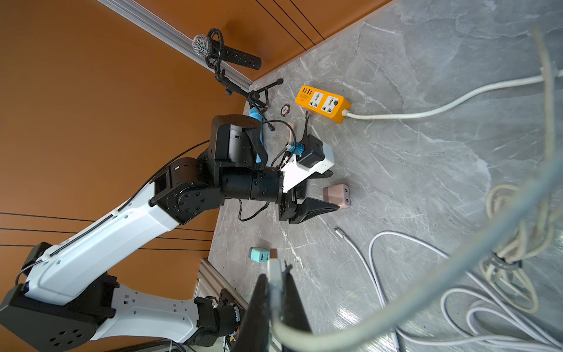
<question>Nearer to camera: the orange power strip located at (322, 104), or point (466, 59)?</question>
<answer>Point (466, 59).</answer>
<question>Nearer to camera: point (284, 231), or point (430, 243)?</question>
<answer>Point (430, 243).</answer>
<question>Nearer to camera: point (101, 292), or point (503, 52)?</question>
<answer>Point (503, 52).</answer>
<question>camera to point (439, 46) distance pls</question>
<answer>334 millimetres.</answer>
<question>What is the depth value of point (406, 267)?</question>
<answer>295 millimetres.</answer>
<question>What's the as-the-crow-flies distance from point (430, 243) to the orange power strip located at (322, 104)?</question>
<answer>323 millimetres.</answer>
